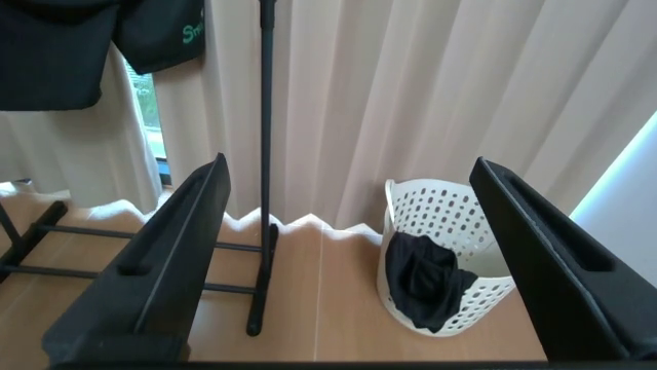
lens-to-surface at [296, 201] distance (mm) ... 1182
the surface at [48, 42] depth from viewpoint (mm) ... 579
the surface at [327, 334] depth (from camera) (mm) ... 952
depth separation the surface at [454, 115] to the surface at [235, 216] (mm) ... 244
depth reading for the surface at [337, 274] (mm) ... 1121
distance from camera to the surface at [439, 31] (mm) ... 815
